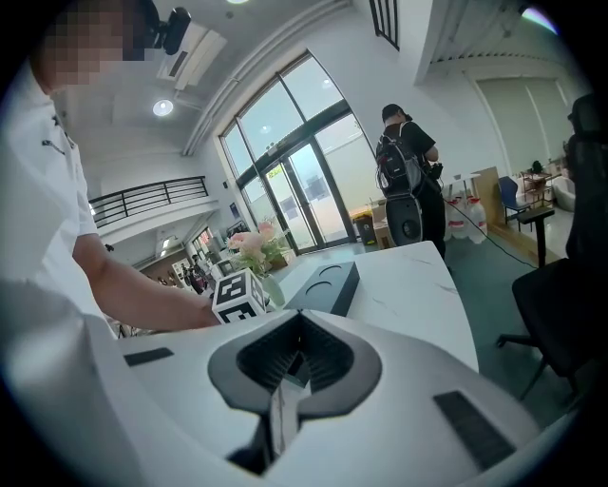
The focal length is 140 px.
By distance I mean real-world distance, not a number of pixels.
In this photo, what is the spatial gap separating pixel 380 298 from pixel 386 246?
5.733ft

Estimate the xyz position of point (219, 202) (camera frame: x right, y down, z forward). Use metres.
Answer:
(-2.676, -1.236, 4.176)

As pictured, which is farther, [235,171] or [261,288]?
[235,171]

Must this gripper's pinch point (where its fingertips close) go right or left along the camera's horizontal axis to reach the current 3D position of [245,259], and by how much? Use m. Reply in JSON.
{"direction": "left", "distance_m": 0.173}

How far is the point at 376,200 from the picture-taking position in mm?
2519

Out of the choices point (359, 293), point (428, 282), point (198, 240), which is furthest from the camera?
point (198, 240)

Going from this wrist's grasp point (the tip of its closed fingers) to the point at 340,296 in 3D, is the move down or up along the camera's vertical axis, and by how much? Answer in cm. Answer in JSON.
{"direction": "down", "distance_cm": 8.9}

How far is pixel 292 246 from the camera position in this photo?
12.653 ft

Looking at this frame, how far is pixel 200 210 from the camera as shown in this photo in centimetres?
386.2

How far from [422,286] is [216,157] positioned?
5.181 metres

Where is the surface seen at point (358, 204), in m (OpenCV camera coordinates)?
(1.141, -0.747, 2.785)

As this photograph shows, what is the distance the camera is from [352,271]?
440 mm

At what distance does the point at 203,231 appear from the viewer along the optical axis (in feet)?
16.442

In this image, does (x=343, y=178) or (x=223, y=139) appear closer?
(x=343, y=178)

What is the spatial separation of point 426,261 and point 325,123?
314.3 cm

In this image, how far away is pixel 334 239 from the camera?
3.302 metres

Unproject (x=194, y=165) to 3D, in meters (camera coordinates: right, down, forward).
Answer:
(-3.786, -2.629, 3.956)

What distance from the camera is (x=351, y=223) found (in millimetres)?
2951

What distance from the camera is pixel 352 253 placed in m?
2.583

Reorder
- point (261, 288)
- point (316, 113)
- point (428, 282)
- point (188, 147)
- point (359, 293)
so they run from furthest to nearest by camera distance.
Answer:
point (188, 147) → point (316, 113) → point (359, 293) → point (428, 282) → point (261, 288)

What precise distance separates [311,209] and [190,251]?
17.211 ft

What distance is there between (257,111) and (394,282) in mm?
4484

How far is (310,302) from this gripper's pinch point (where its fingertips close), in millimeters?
275

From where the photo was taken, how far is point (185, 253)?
4.922 metres

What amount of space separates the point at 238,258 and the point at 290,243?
3415 millimetres

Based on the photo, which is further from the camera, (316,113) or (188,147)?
(188,147)

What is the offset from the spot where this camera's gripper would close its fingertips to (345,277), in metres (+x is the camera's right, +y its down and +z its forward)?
(0.131, 0.055, 0.297)
